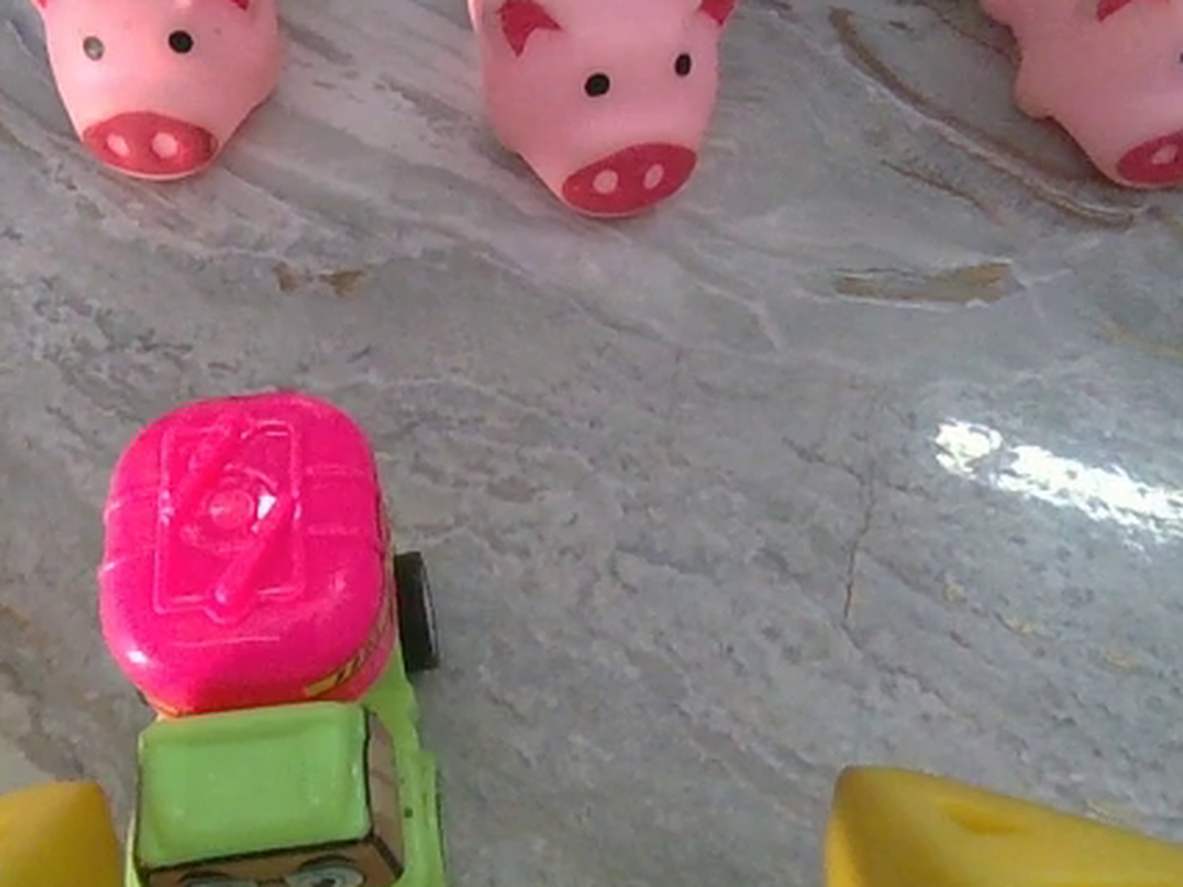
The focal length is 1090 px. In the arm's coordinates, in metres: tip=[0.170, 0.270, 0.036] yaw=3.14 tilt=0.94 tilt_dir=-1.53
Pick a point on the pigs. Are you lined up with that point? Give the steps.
Pigs: at (602, 18)
Going straight down, the gripper lands at: (486, 858)
Error right in the image: about 0.018 m
Error up in the image: about 0.091 m
Image right, in the arm's axes = (cos(yaw), sin(yaw)) = (cos(3.14), sin(3.14)) = (-1.000, 0.002)
Image up, in the arm's axes = (-sin(yaw), cos(yaw)) = (-0.002, -1.000)
Move = error right * image right + error up * image up = 0.018 * (-1.000, 0.002) + 0.091 * (-0.002, -1.000) = (-0.018, -0.091) m
New position = tip + move = (0.170, 0.270) + (-0.018, -0.091) = (0.152, 0.179) m
Length of the move = sqrt((-0.018)^2 + (-0.091)^2) = 0.093 m
Lined up (within 0.02 m)? 0.093 >= 0.02, so no
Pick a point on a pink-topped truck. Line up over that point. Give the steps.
Pink-topped truck: at (250, 669)
Going straight down, the gripper lands at: (486, 858)
Error right in the image: about -0.018 m
Error up in the image: about 0.011 m
Image right, in the arm's axes = (cos(yaw), sin(yaw)) = (cos(3.14), sin(3.14)) = (-1.000, 0.002)
Image up, in the arm's axes = (-sin(yaw), cos(yaw)) = (-0.002, -1.000)
Move = error right * image right + error up * image up = -0.018 * (-1.000, 0.002) + 0.011 * (-0.002, -1.000) = (0.018, -0.011) m
New position = tip + move = (0.170, 0.270) + (0.018, -0.011) = (0.188, 0.259) m
Length of the move = sqrt(0.018^2 + (-0.011)^2) = 0.021 m
Lined up to begin with (within 0.02 m)? 0.021 >= 0.02, so no
